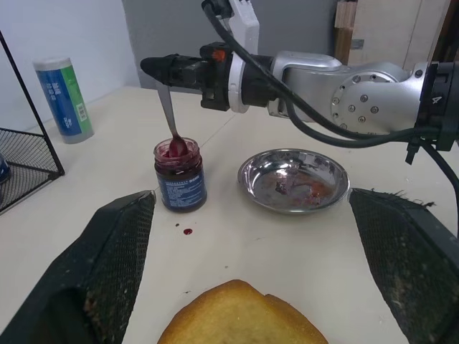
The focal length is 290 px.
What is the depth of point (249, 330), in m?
0.212
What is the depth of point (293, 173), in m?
0.397
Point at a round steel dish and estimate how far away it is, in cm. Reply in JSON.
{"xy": [287, 180], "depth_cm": 38.7}
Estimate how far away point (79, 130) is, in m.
0.513
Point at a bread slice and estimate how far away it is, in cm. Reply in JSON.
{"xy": [232, 313], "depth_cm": 22.3}
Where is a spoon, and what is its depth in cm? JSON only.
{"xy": [177, 146], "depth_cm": 32.8}
